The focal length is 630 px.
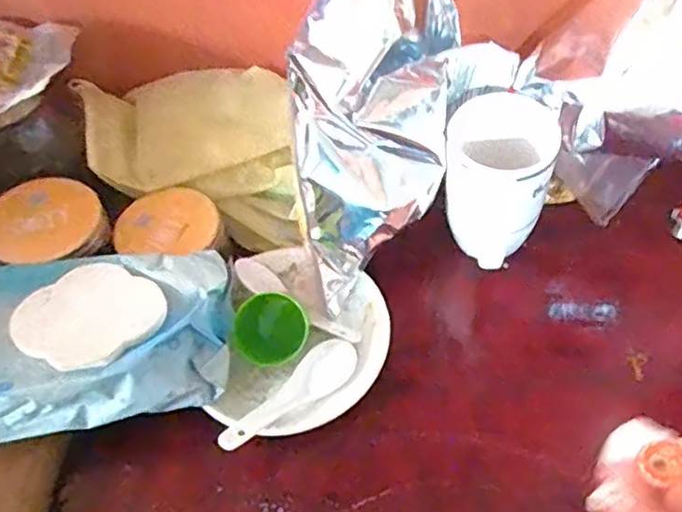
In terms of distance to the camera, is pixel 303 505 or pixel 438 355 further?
pixel 438 355

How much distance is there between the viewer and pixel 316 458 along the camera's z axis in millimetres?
454

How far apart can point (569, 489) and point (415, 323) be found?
0.545 ft

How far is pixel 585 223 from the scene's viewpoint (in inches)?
21.85

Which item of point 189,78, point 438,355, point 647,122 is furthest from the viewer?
point 189,78

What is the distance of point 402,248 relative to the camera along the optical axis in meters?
0.560

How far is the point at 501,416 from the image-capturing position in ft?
1.514

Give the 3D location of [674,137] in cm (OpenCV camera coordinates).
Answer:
(24.9, -8.8, 43.5)

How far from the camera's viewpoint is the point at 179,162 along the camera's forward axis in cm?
55.8

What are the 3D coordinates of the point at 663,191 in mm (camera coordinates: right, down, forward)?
(304, -61, 554)

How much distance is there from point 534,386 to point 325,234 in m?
0.202

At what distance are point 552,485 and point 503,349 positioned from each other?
0.368 feet

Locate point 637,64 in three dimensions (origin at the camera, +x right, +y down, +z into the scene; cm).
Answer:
(21.4, -13.8, 42.1)

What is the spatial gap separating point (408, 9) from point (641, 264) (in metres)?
0.308

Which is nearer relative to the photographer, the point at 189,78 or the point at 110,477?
the point at 110,477

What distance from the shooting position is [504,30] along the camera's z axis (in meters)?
0.522

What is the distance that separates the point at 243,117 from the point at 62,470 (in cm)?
30.4

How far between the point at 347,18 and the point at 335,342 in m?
0.241

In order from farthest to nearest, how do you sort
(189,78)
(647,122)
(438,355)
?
(189,78) > (438,355) > (647,122)

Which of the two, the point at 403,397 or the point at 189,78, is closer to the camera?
the point at 403,397

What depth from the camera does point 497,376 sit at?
484 millimetres

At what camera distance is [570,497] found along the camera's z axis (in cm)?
42.3

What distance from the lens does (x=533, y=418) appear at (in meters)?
0.460
